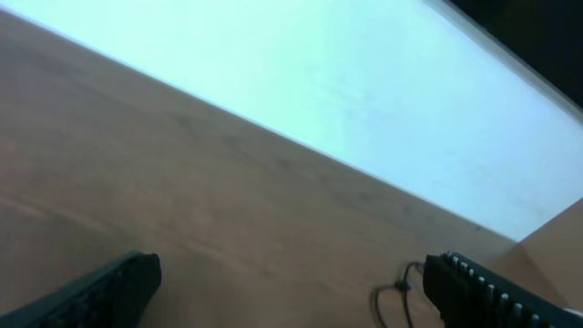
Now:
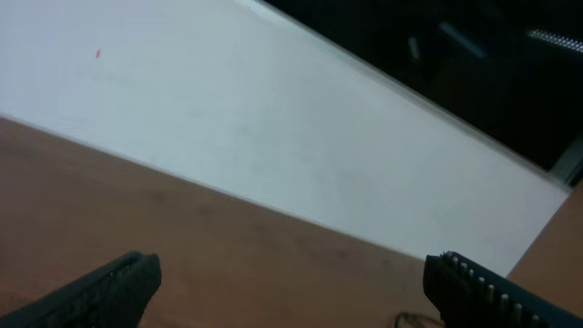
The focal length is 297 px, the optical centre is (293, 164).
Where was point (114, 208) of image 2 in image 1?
[144, 132]
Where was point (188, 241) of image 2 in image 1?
[215, 173]
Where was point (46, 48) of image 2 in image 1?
out of view
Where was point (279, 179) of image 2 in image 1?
[311, 115]
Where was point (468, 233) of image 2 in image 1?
[503, 191]
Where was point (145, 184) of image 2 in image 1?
[175, 109]
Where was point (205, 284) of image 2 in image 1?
[229, 217]
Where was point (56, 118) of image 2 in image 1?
[85, 31]
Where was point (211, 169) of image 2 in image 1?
[242, 98]
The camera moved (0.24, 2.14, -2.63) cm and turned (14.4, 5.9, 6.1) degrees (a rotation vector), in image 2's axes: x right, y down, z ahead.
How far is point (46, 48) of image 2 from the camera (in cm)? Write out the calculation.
In image 1: out of view, so can't triangulate
Depth by eye ≈ 48.2 cm
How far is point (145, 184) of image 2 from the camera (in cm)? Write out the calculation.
In image 1: (175, 109)
Lens distortion: small
Corrected for the turn = (175, 109) rotated by (-14.4, -5.9, -6.1) degrees = (138, 198)
Disparity in y = 198 − 184 = 14 px
Pixels from centre = 198 − 164 = 34 px
Depth = (focal length × move down − pixels from centre × move ahead) ÷ disparity = (297 × 2.14 − 34 × (-2.63)) ÷ 14 = (635.58 − (-89.42)) ÷ 14 = 725 ÷ 14 = 51.8 cm
